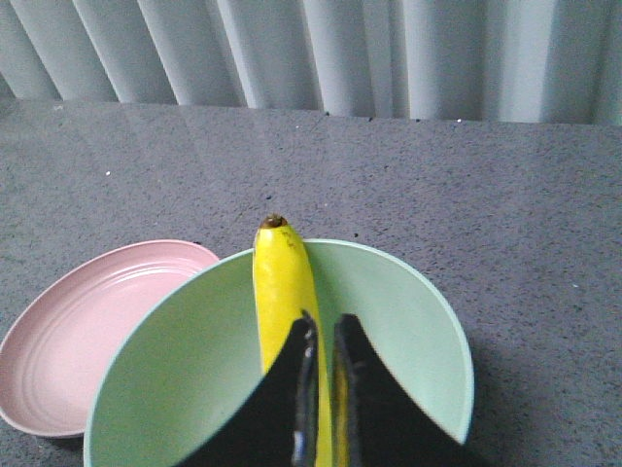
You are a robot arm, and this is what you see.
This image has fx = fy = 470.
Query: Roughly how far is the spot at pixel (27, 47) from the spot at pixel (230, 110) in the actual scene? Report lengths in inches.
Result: approximately 19 in
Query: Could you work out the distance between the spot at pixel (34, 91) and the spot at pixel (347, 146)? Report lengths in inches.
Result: approximately 30 in
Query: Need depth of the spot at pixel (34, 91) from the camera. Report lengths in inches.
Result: approximately 40 in
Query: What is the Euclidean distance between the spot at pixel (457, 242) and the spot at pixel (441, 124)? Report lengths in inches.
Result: approximately 9 in
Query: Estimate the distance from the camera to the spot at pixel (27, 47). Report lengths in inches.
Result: approximately 36 in
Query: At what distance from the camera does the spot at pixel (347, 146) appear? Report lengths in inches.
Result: approximately 24 in
